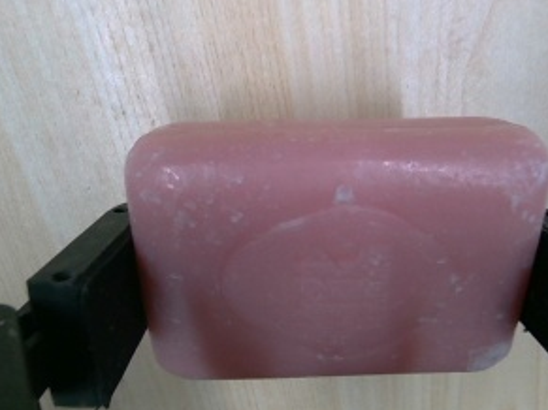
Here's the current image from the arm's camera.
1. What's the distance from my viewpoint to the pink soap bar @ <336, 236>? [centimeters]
About 6.5 centimeters from the camera.
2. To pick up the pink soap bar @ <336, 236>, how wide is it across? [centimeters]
4.5 centimeters wide.
